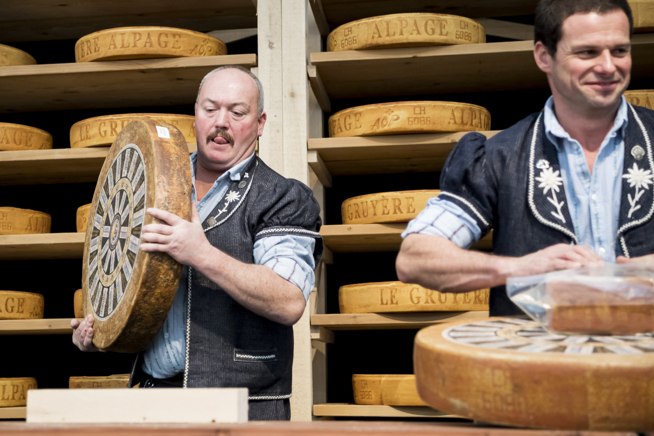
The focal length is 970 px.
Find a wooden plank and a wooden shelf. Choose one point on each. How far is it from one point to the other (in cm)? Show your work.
Wooden plank: pixel (392, 320), depth ≈ 321.9 cm
Wooden shelf: pixel (387, 152), depth ≈ 339.5 cm
Difference in the image plane ≈ 56.5 cm
Depth difference = 339.5 - 321.9 = 17.6 cm
Distance = √(difference in the image plane² + depth difference²) = √(56.5² + 17.6²) = 59.2 cm
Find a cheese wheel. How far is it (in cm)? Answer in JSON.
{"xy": [117, 235], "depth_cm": 239.7}
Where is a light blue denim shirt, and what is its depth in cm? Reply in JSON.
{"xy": [577, 185], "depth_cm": 214.0}
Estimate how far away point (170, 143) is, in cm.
230.1
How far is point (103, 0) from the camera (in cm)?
364.9
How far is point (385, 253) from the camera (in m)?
3.705
